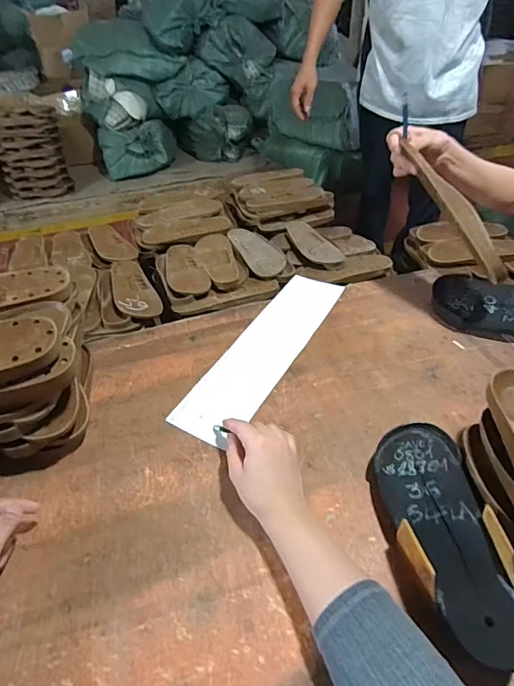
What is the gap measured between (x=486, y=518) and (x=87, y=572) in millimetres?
400

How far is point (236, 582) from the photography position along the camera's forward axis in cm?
42.0

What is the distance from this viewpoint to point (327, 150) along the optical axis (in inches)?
72.13

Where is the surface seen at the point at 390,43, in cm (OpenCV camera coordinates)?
(36.7, -82.5, 117.8)

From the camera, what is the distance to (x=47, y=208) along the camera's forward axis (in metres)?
2.382

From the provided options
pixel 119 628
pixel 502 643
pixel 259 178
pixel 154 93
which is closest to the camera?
pixel 502 643

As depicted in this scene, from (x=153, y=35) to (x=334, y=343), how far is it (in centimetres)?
240.7

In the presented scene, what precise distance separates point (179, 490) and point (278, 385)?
20.0cm

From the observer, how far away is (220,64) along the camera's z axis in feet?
7.848

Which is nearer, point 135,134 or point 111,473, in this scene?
point 111,473

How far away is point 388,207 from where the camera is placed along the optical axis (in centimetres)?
162.9

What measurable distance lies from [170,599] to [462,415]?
1.364ft

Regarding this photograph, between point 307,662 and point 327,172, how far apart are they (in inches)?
73.07

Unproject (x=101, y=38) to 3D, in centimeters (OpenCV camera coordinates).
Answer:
(-83.4, -163.5, 229.7)

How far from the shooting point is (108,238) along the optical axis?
1.292 metres

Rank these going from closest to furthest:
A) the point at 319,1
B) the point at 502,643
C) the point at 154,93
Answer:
the point at 502,643 < the point at 319,1 < the point at 154,93

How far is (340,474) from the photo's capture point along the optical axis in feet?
1.660

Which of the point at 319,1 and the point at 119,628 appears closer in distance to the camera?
the point at 119,628

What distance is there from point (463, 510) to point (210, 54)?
2657mm

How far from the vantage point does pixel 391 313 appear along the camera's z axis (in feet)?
2.400

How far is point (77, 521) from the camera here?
18.66 inches

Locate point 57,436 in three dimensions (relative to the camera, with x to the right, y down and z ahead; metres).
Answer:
(-0.237, 0.111, 0.508)

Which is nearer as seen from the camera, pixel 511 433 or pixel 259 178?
pixel 511 433
